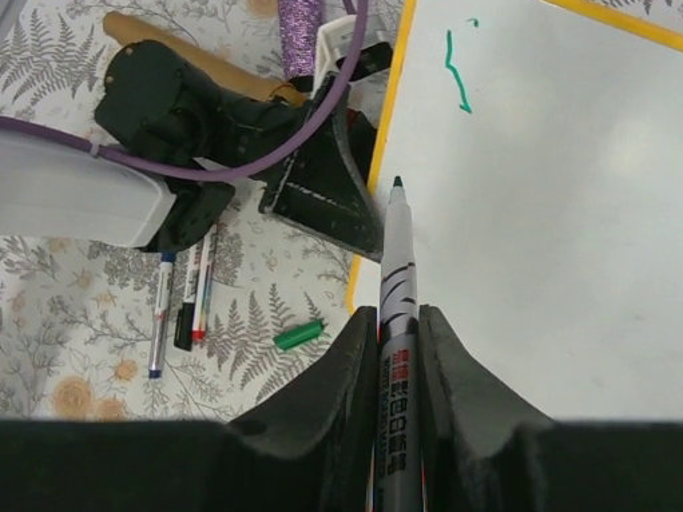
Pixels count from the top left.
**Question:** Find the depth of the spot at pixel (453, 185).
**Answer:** I'd estimate 34.0 centimetres.

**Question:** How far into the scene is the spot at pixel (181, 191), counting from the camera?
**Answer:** I'd say 42.1 centimetres.

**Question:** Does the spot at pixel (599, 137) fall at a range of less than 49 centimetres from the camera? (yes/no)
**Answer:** yes

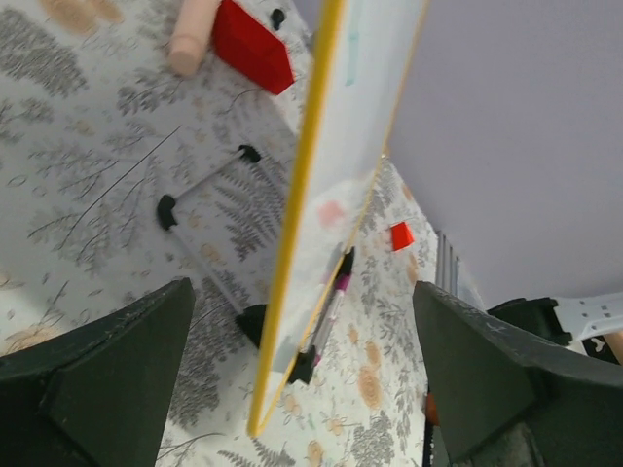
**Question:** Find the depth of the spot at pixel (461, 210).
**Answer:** I'd estimate 85.8 centimetres.

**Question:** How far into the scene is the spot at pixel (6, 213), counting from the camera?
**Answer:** I'd say 21.1 centimetres.

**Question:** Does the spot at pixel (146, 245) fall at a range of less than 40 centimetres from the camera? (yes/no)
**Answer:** yes

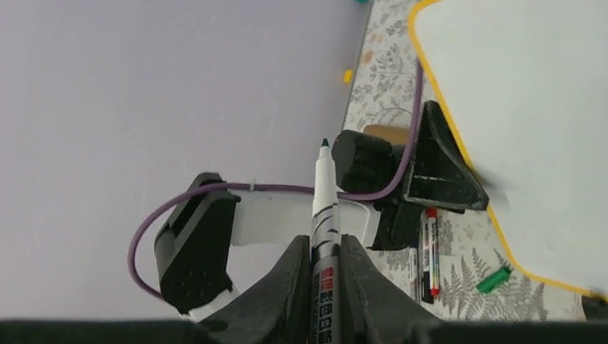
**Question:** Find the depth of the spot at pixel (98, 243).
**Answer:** I'd estimate 76.0 centimetres.

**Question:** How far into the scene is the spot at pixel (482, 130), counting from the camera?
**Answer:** I'd say 34.0 centimetres.

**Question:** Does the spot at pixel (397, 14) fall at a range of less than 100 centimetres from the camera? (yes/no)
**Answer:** yes

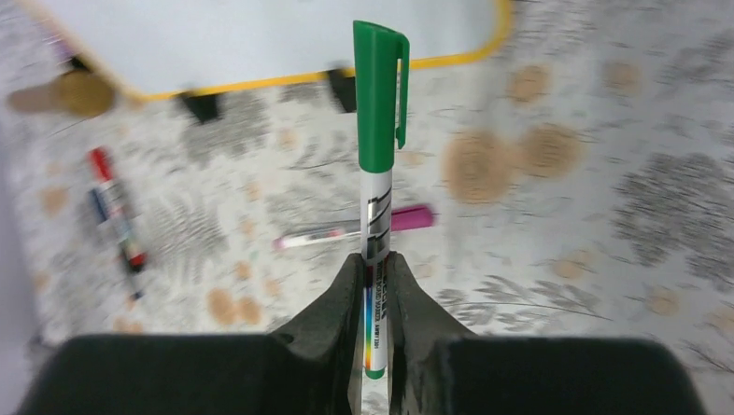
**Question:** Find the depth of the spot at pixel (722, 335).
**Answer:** I'd estimate 19.2 centimetres.

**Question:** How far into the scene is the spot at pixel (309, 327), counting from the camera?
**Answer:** I'd say 7.9 centimetres.

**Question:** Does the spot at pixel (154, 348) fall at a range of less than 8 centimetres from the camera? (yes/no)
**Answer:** yes

